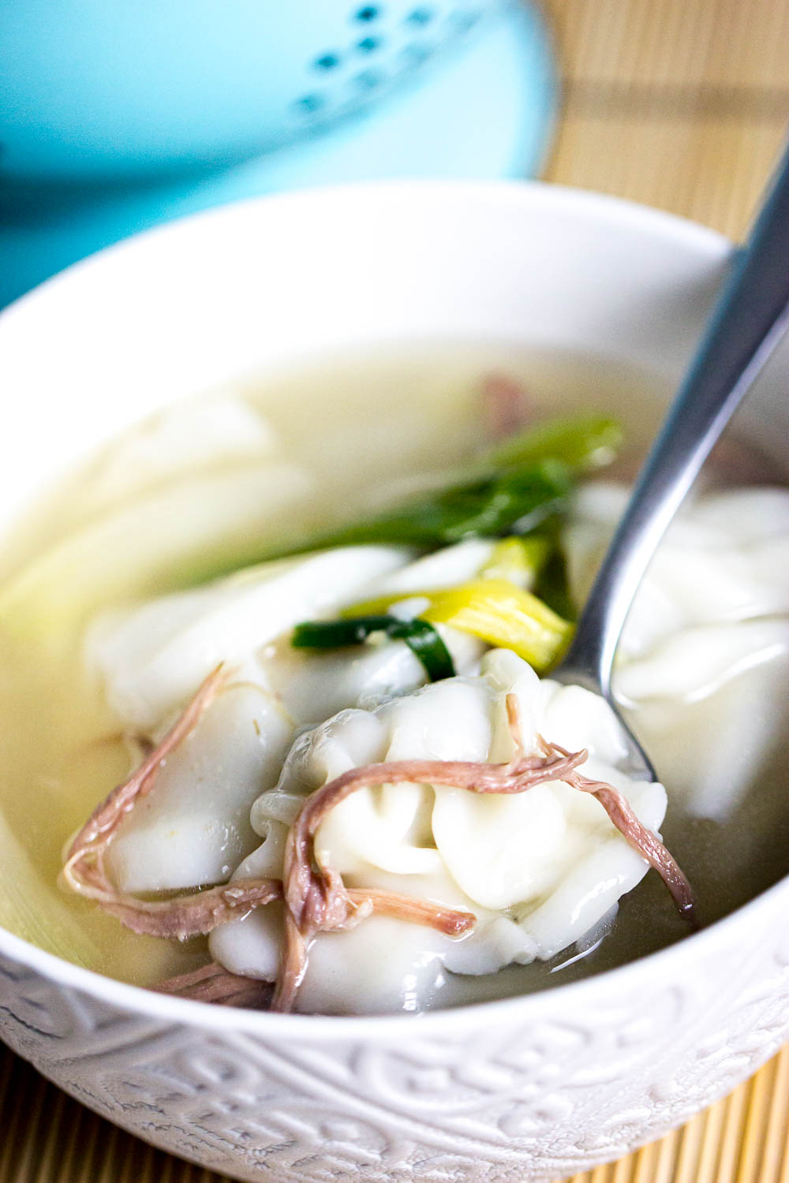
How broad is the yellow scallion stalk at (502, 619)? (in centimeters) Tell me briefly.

Close to 1.0 centimeters.

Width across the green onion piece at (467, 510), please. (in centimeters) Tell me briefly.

Maybe 0.9 centimeters.

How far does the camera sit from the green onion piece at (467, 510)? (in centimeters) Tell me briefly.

The green onion piece at (467, 510) sits about 30.4 centimeters away.

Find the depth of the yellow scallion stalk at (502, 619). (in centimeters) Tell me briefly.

That's 27.4 centimeters.

